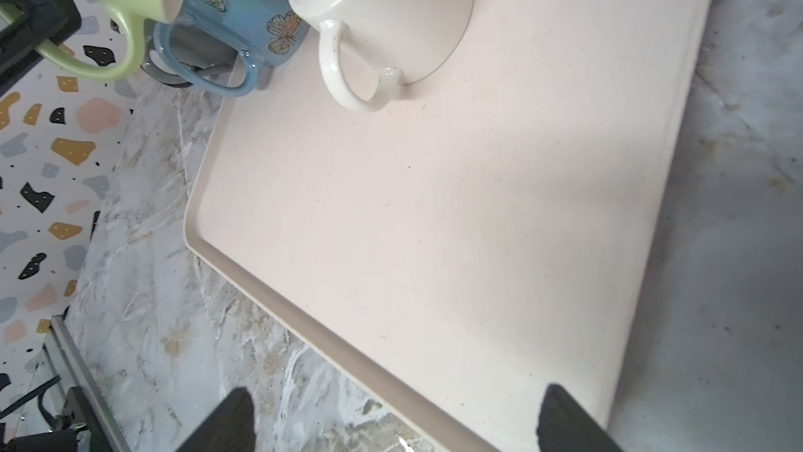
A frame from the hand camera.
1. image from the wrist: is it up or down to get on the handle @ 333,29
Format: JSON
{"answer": "up"}
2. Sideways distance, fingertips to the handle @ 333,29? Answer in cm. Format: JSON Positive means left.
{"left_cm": 3.5}
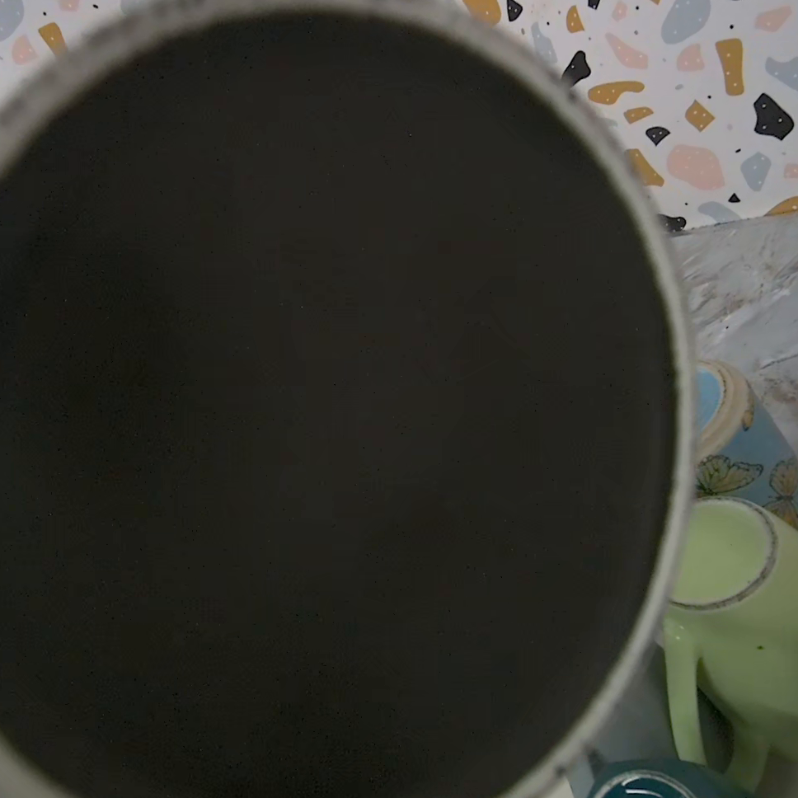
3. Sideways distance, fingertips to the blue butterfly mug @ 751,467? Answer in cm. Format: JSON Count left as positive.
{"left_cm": -20.0}
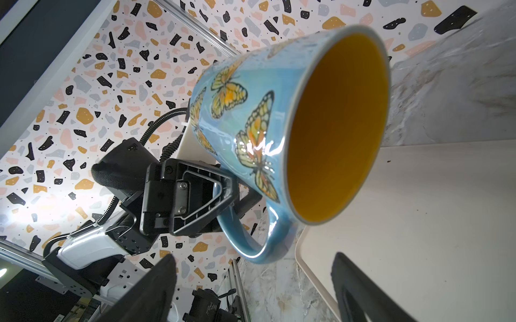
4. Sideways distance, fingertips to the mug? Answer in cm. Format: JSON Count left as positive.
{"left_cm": -1.1}
